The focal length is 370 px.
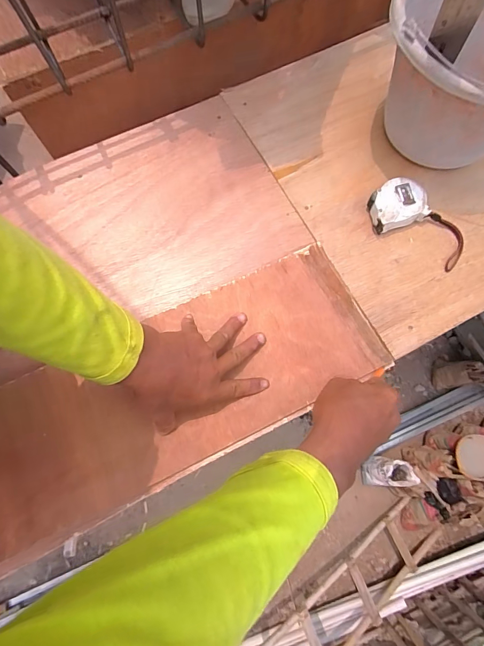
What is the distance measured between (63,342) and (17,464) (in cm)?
25.7

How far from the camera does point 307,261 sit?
1.648ft

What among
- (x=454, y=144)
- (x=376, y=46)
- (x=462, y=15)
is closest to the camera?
(x=462, y=15)

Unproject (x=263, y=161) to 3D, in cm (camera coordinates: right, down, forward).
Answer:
(3.2, -24.8, 56.4)

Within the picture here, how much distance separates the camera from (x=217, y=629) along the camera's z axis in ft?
0.64

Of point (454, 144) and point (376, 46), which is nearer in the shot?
point (454, 144)

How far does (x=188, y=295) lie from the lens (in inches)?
19.41

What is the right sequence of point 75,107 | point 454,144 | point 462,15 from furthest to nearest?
point 75,107 → point 454,144 → point 462,15

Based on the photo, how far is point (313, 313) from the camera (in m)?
0.48

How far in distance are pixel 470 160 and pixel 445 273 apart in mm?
180

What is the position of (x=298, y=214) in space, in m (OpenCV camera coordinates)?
(0.083, -0.158, 0.537)

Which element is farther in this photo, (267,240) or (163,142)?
(163,142)

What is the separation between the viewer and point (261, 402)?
0.45m

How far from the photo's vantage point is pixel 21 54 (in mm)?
615

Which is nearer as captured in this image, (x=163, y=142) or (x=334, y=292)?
(x=334, y=292)

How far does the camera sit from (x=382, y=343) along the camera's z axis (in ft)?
1.55

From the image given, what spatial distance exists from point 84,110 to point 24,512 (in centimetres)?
76.4

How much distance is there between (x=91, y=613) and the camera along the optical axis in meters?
0.18

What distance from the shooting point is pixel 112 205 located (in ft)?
1.77

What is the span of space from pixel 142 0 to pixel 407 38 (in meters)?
0.41

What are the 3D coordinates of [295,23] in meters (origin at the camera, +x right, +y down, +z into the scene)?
(0.114, -0.633, 0.777)

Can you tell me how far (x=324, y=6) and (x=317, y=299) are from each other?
73.2 centimetres

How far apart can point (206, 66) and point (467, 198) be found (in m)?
0.59
